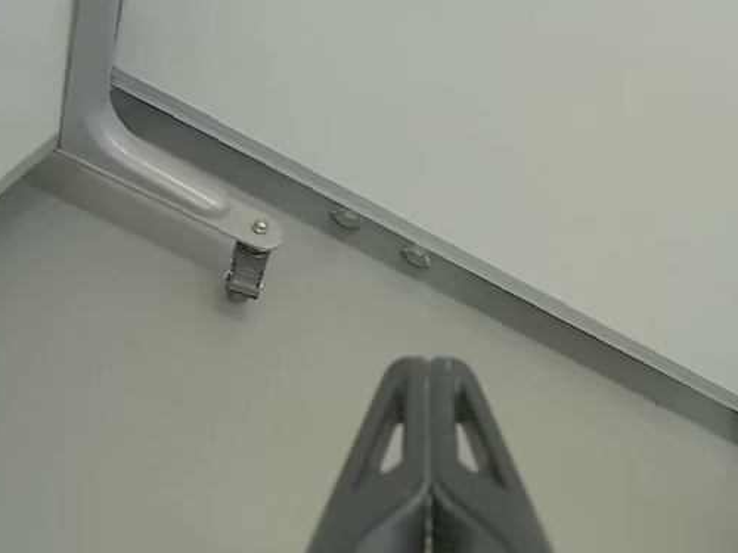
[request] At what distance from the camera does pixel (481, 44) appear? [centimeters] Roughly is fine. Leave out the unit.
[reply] 70
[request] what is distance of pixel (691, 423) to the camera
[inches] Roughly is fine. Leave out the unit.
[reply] 36
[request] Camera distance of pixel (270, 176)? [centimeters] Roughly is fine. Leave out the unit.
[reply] 93
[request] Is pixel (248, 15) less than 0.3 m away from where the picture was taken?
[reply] no
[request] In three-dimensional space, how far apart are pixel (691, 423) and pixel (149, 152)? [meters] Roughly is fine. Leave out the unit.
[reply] 0.73
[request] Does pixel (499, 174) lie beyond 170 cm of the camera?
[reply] no
